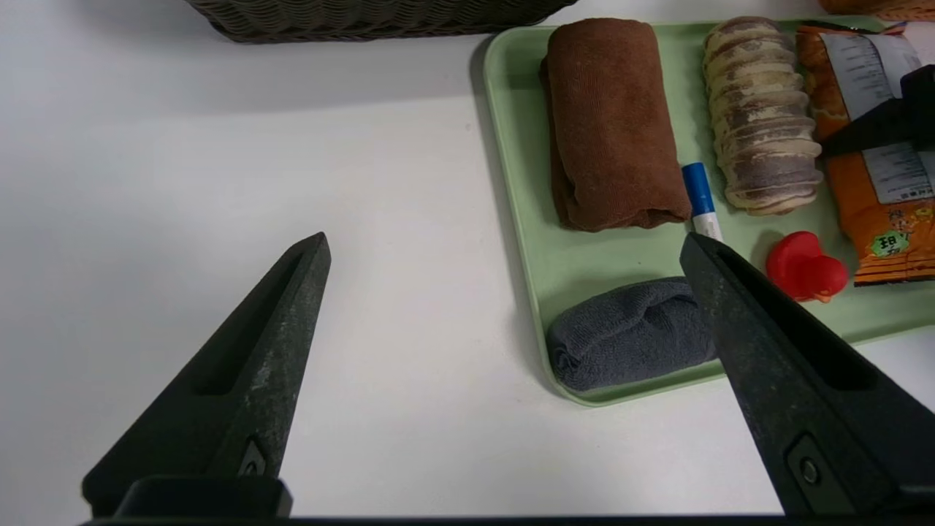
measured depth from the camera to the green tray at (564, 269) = 12.7 inches
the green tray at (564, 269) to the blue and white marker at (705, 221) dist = 4.3 inches
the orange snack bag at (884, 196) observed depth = 13.2 inches
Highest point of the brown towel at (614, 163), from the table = 2.3 inches
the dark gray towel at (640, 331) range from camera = 10.7 inches
